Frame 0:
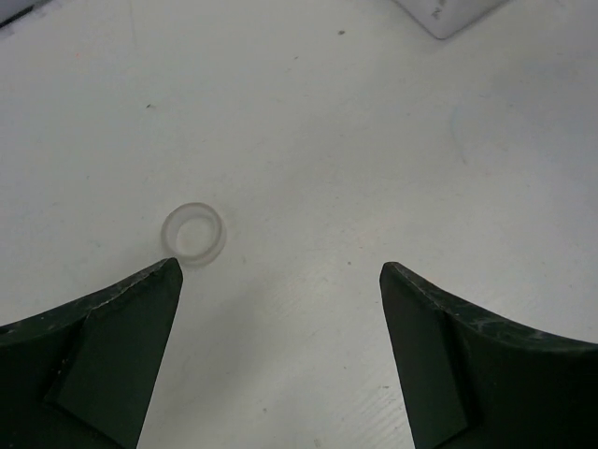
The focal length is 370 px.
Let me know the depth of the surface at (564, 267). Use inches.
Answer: Approximately 11.9 in.
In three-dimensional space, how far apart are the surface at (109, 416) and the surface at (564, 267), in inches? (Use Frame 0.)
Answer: Approximately 13.5 in.
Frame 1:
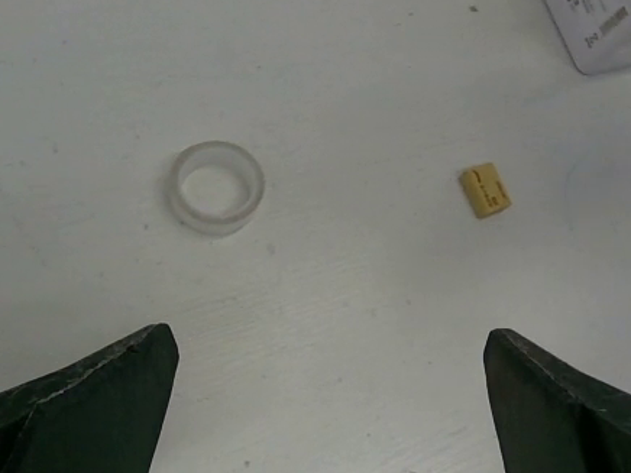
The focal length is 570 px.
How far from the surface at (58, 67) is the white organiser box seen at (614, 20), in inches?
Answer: Approximately 14.5 in.
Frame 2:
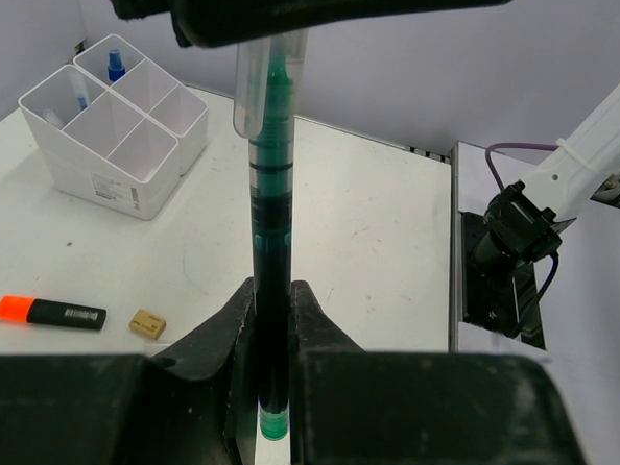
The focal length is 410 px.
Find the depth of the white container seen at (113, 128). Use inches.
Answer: Approximately 21.3 in.
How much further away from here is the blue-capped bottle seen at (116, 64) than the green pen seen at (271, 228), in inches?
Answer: Approximately 17.7 in.
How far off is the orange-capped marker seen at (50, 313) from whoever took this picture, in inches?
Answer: Approximately 16.3 in.
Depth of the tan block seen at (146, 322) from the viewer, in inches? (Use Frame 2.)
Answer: Approximately 17.0 in.
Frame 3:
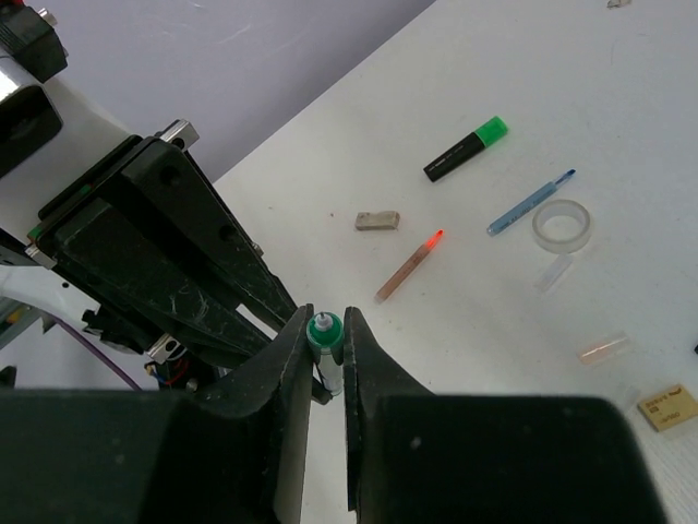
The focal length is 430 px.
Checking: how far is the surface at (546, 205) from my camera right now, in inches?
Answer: Approximately 16.5 in.
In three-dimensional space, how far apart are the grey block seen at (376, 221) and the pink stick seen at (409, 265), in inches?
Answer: Approximately 3.2 in.
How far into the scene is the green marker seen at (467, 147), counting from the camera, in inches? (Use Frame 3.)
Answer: Approximately 19.8 in.
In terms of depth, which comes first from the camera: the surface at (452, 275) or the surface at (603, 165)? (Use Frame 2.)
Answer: The surface at (603, 165).
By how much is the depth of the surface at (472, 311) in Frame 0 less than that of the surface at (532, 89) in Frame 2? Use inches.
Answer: 23.7 in.
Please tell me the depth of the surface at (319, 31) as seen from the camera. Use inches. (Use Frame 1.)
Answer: Approximately 15.3 in.
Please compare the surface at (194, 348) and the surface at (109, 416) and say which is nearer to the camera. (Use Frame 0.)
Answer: The surface at (109, 416).
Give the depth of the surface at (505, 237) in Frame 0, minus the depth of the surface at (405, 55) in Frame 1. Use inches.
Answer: -3.6 in.
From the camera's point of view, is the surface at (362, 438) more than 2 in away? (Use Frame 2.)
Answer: No.
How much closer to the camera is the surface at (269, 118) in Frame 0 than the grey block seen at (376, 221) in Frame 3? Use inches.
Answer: 6.9 in.
